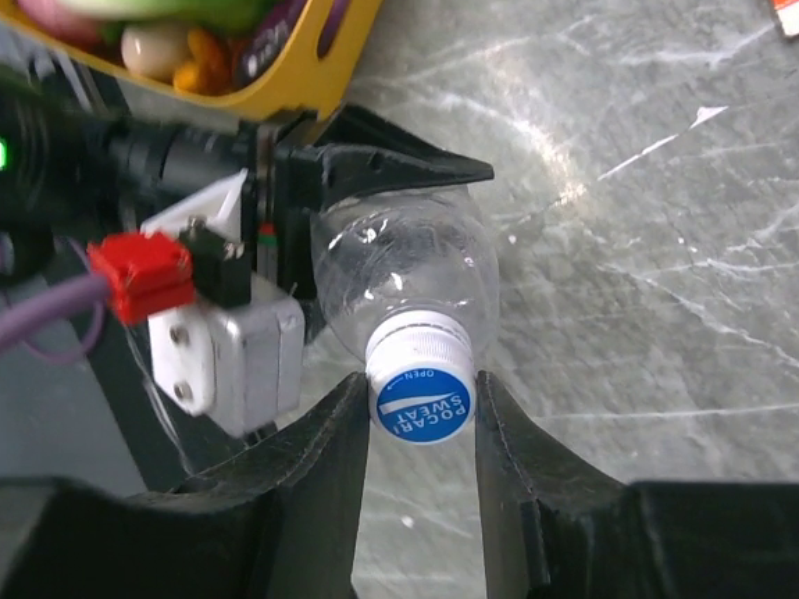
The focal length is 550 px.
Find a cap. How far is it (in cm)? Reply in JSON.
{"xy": [421, 373], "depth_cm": 13.6}
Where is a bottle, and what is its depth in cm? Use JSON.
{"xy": [406, 261], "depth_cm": 18.4}
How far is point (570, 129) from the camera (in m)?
0.408
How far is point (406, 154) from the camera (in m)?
0.244
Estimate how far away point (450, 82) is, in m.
0.429
